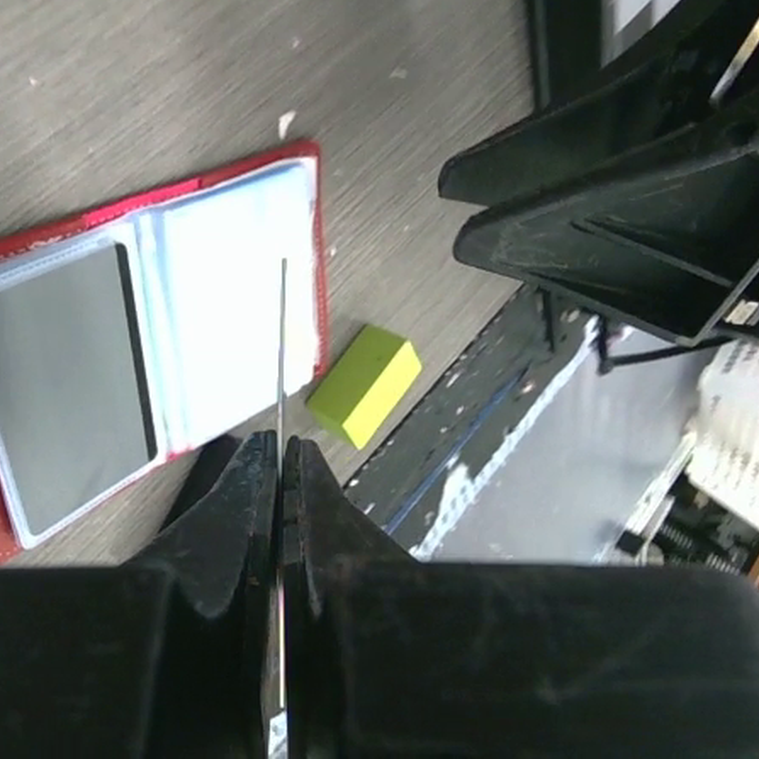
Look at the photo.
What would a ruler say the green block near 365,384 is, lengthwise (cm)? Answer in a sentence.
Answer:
The actual length of the green block near 365,384 is close to 5.3 cm.
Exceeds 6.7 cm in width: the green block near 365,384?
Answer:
No.
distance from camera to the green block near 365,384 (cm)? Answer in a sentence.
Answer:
The photo places the green block near 365,384 at a depth of 32.8 cm.
